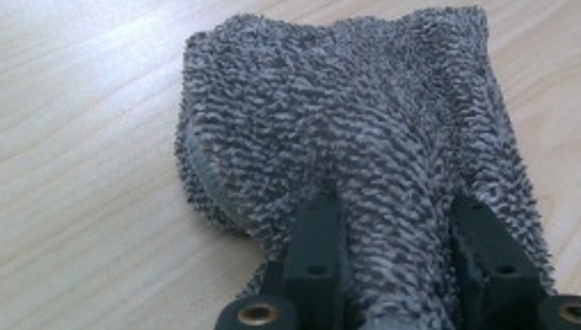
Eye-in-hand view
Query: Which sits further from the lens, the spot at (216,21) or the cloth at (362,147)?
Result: the spot at (216,21)
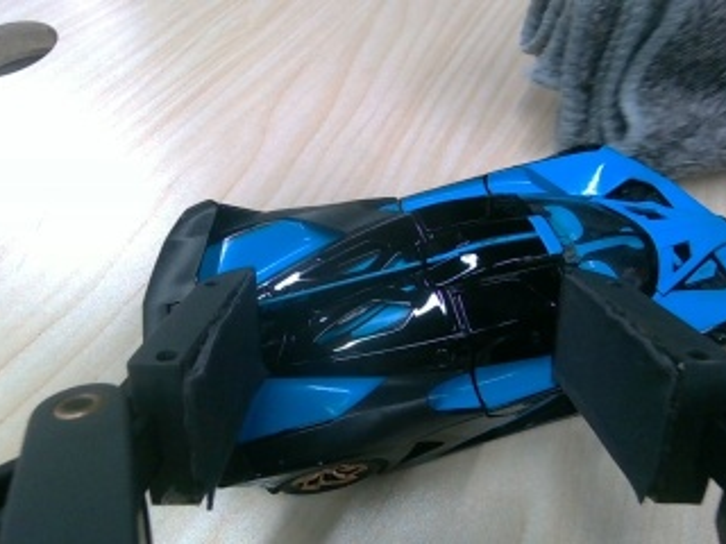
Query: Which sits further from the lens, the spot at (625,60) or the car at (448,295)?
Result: the spot at (625,60)
